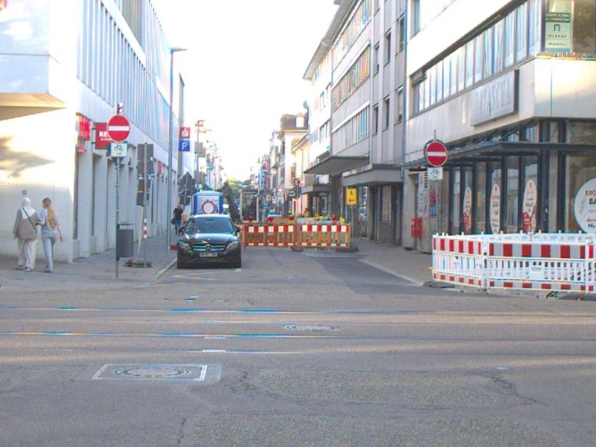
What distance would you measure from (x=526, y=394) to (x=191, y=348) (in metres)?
4.57

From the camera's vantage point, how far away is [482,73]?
3243cm

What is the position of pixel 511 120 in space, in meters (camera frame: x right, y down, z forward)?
(5.51, -2.54, 28.37)

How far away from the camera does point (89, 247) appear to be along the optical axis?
107 feet

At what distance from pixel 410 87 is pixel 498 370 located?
113 ft

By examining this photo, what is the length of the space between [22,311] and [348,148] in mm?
54623

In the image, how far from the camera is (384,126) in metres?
53.5

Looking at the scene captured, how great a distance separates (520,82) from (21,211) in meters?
13.1

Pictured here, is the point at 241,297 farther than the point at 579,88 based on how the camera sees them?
No

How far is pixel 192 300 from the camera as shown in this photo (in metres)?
20.0

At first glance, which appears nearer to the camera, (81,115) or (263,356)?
(263,356)

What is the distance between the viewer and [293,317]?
16.5 m

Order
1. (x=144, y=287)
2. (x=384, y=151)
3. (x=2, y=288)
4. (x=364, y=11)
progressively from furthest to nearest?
(x=364, y=11) → (x=384, y=151) → (x=144, y=287) → (x=2, y=288)

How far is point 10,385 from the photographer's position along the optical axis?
9.87 meters

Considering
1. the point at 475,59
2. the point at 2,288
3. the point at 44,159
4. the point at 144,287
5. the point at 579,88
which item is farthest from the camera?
the point at 475,59

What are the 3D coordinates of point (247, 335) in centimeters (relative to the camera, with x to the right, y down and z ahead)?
(-64, 136, 1404)

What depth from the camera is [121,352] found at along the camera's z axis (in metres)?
12.5

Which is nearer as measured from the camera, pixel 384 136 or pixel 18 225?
pixel 18 225

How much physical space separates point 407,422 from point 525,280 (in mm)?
16704

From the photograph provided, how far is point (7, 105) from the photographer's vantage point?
87.4 ft

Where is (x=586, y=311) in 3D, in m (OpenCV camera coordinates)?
(4.92, 1.42, 18.79)

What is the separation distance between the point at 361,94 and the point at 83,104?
34922 mm

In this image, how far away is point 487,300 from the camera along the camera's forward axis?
21.0m
